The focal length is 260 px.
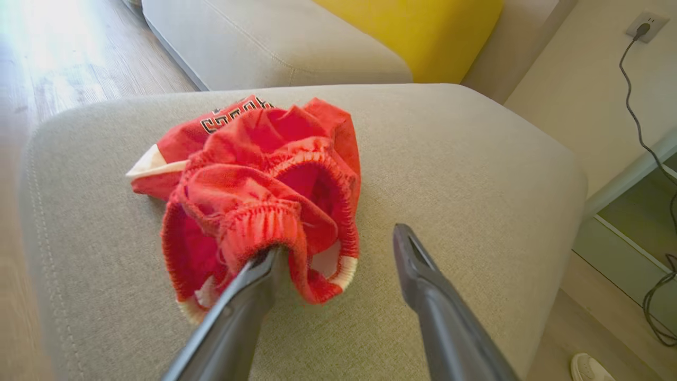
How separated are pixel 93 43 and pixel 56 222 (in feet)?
4.373

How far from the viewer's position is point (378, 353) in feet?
0.554

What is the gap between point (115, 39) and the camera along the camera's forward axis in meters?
1.089

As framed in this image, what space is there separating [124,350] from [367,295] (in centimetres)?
15.1

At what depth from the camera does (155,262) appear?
17.6 centimetres

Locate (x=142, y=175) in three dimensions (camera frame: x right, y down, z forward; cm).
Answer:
(-13.3, -0.9, 17.5)

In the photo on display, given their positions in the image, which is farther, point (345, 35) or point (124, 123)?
point (345, 35)

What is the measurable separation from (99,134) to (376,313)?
0.298m

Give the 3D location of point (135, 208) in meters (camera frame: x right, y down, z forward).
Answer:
(-0.153, 0.015, 0.195)

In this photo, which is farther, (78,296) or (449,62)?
(449,62)

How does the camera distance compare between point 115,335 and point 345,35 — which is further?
point 345,35

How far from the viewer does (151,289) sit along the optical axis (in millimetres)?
164

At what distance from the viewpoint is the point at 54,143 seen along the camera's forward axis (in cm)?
23.3

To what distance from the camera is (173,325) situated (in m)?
0.154

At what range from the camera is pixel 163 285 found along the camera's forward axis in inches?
6.61

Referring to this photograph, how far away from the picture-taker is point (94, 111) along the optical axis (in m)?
0.271

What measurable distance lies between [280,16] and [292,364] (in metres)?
0.832

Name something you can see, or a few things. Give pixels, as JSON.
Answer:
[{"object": "seat", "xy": [465, 175]}]
